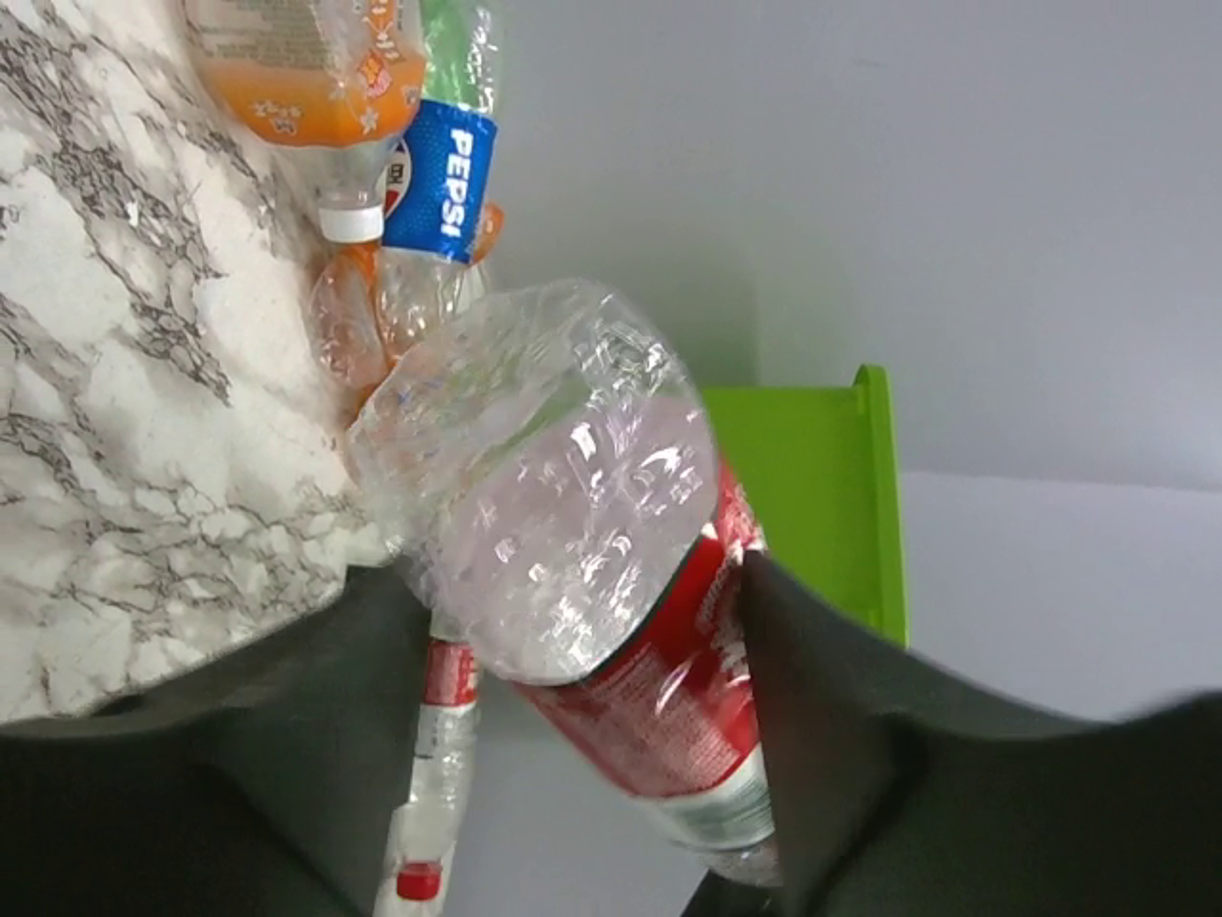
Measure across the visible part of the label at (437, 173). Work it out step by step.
True size ≈ 7.5 cm
Edge pixels: (423, 251), (451, 106)
Size in the image = √((451 - 423)² + (251 - 106)²) = 148 px
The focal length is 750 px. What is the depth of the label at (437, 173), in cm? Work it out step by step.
Depth = focal length · true size / size in the image = 750 · 7.5 / 148 = 38.0 cm
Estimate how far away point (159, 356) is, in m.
0.29
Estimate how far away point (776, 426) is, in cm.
66.8
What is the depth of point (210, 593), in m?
0.33
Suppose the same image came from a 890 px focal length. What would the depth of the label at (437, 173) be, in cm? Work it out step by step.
Depth = focal length · true size / size in the image = 890 · 7.5 / 148 = 45.1 cm
